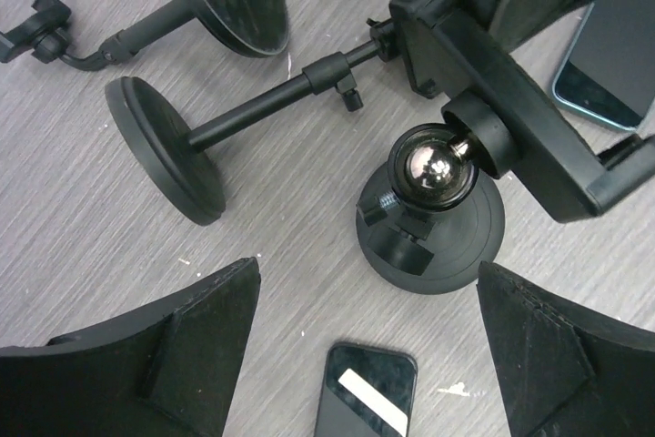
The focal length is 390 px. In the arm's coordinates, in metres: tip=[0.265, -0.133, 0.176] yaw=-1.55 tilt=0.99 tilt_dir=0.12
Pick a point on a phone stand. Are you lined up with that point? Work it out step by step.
Phone stand: pixel (227, 17)
Going straight down, the gripper lands at: (400, 265)
Error right in the picture: about -0.107 m
Error up in the picture: about 0.165 m
Picture right, in the arm's axes = (cos(yaw), sin(yaw)) = (cos(-1.55), sin(-1.55)) = (0.021, -1.000)
Picture up, in the arm's axes = (-sin(yaw), cos(yaw)) = (1.000, 0.021)
Move = error right * picture right + error up * picture up = -0.107 * (0.021, -1.000) + 0.165 * (1.000, 0.021) = (0.163, 0.110) m
Goal = tip + move = (0.265, -0.133) + (0.163, 0.110) = (0.428, -0.023) m
Length of the move = sqrt(0.163^2 + 0.110^2) = 0.197 m
Lined up (within 0.02 m)? 0.197 >= 0.02, so no
